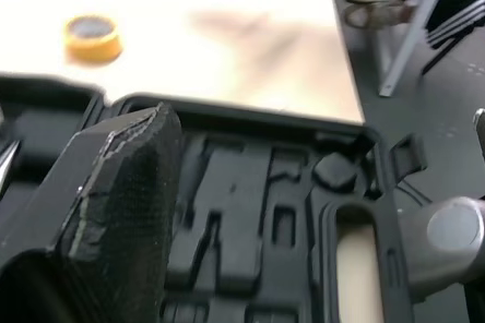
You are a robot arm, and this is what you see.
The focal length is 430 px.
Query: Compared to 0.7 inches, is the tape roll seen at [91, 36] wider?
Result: yes
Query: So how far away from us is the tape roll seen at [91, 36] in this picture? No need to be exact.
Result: around 15 inches
